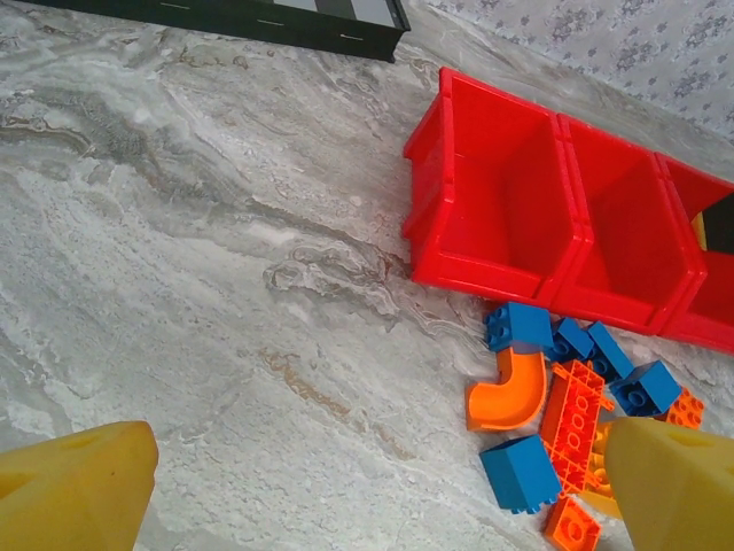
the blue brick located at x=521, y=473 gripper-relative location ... Right: 9.4 cm; down: 17.0 cm; forward: 14.0 cm.
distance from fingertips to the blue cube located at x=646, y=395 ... 36.0 cm.
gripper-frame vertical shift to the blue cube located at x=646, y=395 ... Down: 17.5 cm.
